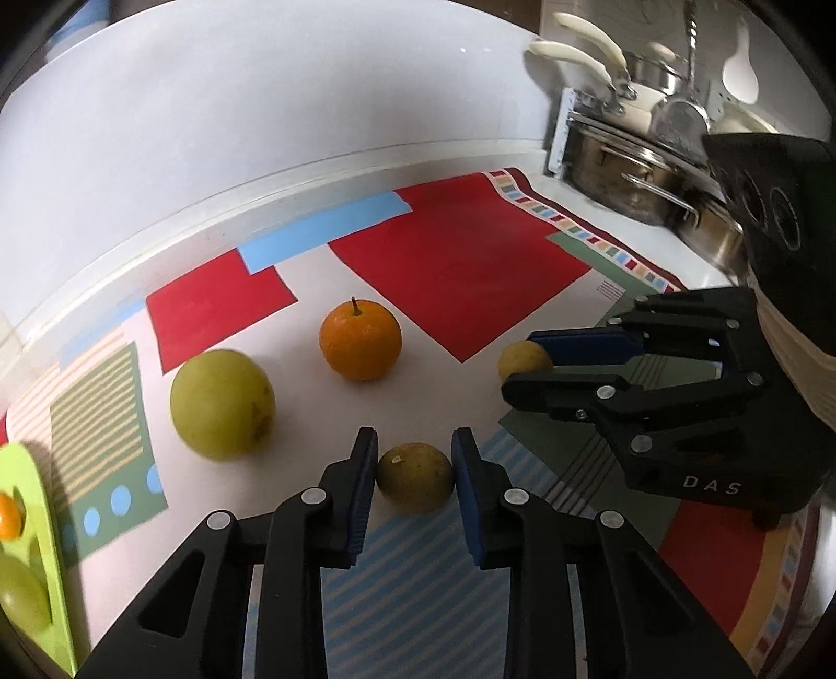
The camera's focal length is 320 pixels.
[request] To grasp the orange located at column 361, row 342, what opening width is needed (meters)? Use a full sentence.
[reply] The real-world width of the orange located at column 361, row 342 is close to 0.040 m.
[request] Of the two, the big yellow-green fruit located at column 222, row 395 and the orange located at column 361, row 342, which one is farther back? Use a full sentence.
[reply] Comparing how far the big yellow-green fruit located at column 222, row 395 and the orange located at column 361, row 342 are from the camera, the farther is the orange.
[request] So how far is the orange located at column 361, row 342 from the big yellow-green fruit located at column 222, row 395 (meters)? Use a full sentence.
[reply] As the crow flies, the orange located at column 361, row 342 to the big yellow-green fruit located at column 222, row 395 is 0.066 m.
